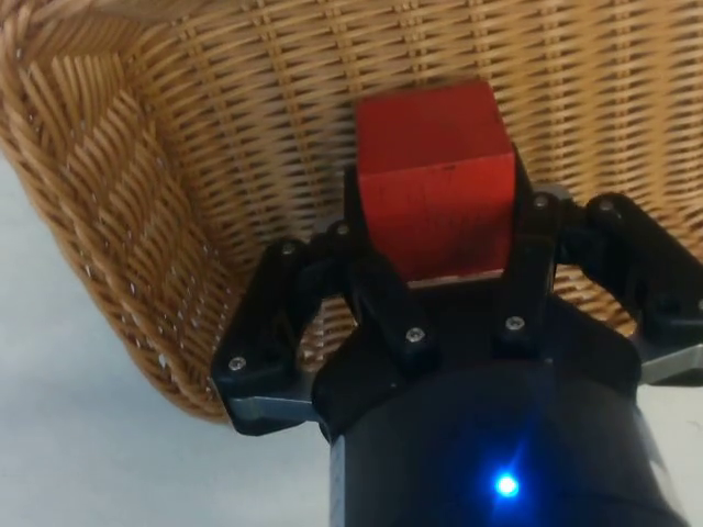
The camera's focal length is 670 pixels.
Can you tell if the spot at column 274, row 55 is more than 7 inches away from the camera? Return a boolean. true
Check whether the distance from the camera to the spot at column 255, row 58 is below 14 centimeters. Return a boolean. false
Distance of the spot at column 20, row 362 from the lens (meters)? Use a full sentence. The spot at column 20, row 362 sits 0.354 meters from the camera.
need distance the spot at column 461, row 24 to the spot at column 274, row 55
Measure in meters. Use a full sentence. A straight line from the spot at column 461, row 24 to the spot at column 274, row 55 would be 0.068 meters long.
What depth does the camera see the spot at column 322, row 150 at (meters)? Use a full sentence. The spot at column 322, row 150 is at a depth of 0.269 meters.
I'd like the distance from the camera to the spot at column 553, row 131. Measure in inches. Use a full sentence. The spot at column 553, row 131 appears at a camera distance of 10.6 inches.
